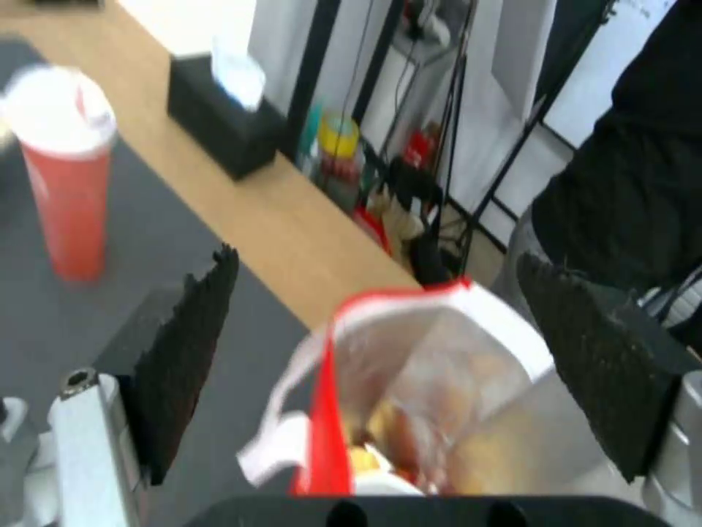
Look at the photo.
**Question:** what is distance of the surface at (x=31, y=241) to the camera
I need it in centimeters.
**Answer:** It's roughly 47.9 cm from the lens.

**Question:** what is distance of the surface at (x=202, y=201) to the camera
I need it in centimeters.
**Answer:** It's roughly 65.1 cm from the lens.

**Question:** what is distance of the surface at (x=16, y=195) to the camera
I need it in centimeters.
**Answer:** It's roughly 50.4 cm from the lens.

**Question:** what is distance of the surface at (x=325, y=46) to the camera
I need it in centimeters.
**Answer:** It's roughly 85.4 cm from the lens.

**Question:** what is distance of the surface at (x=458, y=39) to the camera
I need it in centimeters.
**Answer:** It's roughly 216.9 cm from the lens.

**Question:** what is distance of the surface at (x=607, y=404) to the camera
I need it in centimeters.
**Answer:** It's roughly 8.8 cm from the lens.

